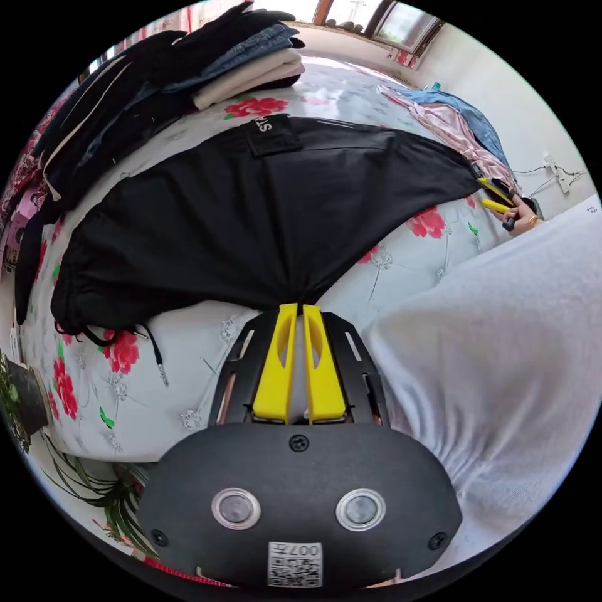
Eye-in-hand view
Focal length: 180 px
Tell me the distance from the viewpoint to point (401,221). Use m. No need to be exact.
0.21
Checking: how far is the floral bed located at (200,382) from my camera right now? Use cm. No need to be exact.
14
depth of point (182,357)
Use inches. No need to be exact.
6
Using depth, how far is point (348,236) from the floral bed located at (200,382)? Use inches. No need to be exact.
9
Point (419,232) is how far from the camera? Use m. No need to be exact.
0.21
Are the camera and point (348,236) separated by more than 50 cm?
Nope
